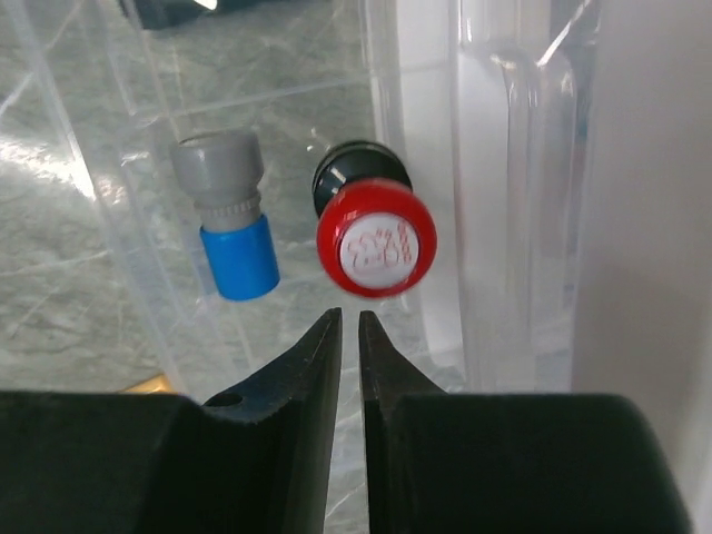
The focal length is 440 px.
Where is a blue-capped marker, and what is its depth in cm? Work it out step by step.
Location: (218, 167)
Edge pixels: (212, 134), (243, 300)
Apparent size = sqrt((243 - 212)^2 + (300 - 134)^2) = 169 px
Actual size ≈ 6.5 cm
Depth = focal length * actual size / apparent size = 440 * 6.5 / 169 = 16.9 cm
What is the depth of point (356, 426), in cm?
34.7
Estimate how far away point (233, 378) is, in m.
0.31
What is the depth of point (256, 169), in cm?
16.3
